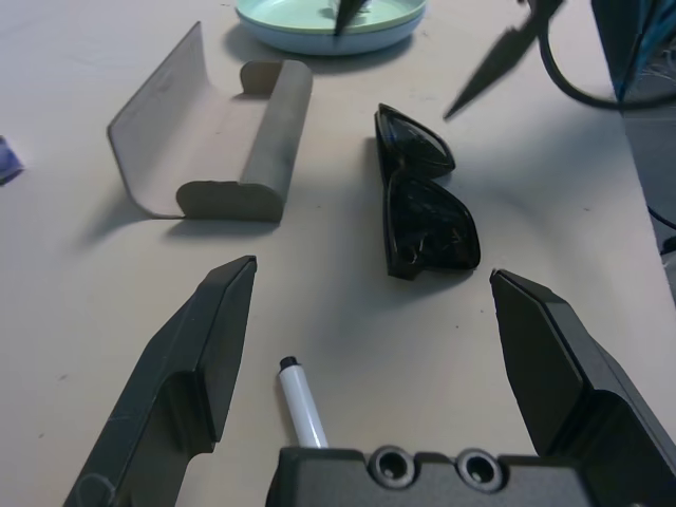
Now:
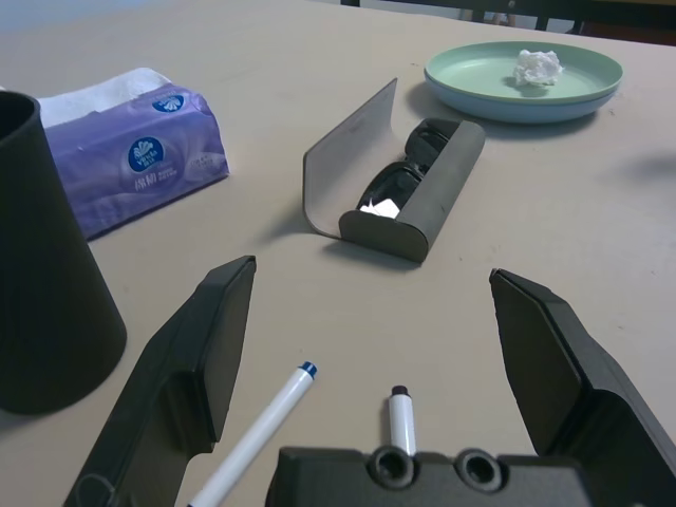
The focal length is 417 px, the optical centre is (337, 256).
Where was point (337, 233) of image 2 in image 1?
[178, 212]
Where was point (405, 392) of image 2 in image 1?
[294, 363]
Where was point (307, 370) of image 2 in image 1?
hidden
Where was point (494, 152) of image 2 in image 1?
[326, 89]
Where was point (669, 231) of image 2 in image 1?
[491, 140]
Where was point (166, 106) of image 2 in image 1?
out of view
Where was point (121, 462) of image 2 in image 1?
on the gripper
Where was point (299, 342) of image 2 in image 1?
hidden
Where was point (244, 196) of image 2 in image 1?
[50, 192]
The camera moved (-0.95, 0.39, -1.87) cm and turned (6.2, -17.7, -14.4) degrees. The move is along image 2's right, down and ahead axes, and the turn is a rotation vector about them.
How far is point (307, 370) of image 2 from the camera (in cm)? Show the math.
Same point in image 1: hidden, so can't triangulate
Depth by eye ≈ 19.8 cm
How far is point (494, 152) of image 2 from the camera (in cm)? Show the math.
Same point in image 1: (326, 89)
Lens distortion: small
Without the rotation = (326, 89) rotated by (-6.2, 17.7, 14.4) degrees = (493, 151)
Parallax in x = 493 - 494 = -1 px, too small to triangulate
Depth by eye ≈ 36.2 cm
